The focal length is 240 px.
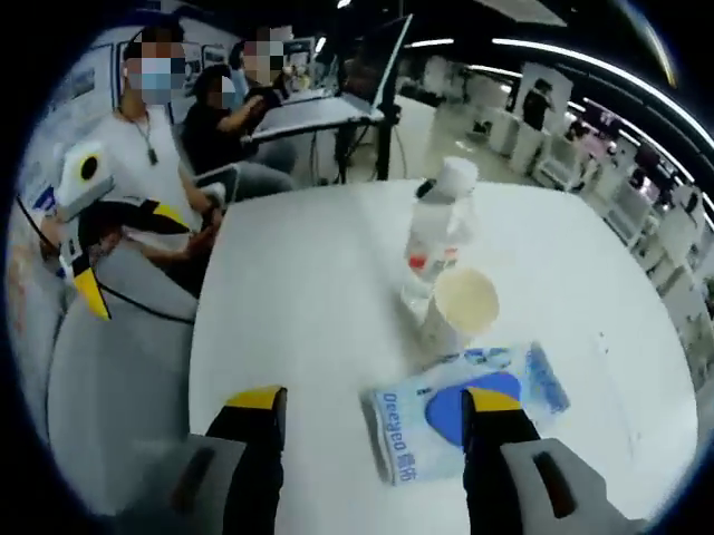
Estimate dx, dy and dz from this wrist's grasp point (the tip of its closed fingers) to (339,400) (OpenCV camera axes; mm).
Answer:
(-40, 65, 82)

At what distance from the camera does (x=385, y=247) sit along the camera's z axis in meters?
0.352

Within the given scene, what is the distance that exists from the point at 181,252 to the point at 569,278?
1.005m

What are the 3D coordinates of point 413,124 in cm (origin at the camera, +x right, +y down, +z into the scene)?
(35.1, -120.6, 153.5)

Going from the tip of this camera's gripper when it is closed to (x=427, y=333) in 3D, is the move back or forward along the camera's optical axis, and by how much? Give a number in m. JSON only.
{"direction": "forward", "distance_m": 0.101}

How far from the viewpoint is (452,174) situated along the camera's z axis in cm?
16.1

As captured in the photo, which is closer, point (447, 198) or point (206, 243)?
point (447, 198)

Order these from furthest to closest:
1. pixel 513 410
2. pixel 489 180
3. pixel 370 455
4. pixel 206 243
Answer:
pixel 489 180
pixel 206 243
pixel 370 455
pixel 513 410

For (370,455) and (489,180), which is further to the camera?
(489,180)

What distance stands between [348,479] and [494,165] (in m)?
3.557

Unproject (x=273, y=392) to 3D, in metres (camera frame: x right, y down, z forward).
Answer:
(-0.044, 0.053, 0.095)

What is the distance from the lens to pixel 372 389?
0.219 m

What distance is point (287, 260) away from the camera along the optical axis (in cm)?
33.0

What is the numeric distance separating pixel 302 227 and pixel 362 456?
0.339 metres

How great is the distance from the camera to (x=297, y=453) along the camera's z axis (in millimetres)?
171

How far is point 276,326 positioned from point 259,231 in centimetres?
19.5

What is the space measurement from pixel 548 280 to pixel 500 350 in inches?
7.88

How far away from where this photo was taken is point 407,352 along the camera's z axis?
0.807 ft

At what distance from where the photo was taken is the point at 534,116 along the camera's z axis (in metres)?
1.934

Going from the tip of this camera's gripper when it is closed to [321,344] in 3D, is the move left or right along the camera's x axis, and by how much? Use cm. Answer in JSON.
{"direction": "left", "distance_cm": 6.2}

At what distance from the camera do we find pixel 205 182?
37.27 inches

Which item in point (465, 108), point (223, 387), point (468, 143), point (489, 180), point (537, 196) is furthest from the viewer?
point (465, 108)

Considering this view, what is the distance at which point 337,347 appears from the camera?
248 mm

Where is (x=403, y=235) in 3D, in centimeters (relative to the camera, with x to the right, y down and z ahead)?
(5.6, -6.9, 37.3)

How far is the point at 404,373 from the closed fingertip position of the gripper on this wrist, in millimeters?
115

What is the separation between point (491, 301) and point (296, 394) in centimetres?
21.0

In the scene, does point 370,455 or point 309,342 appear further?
point 309,342
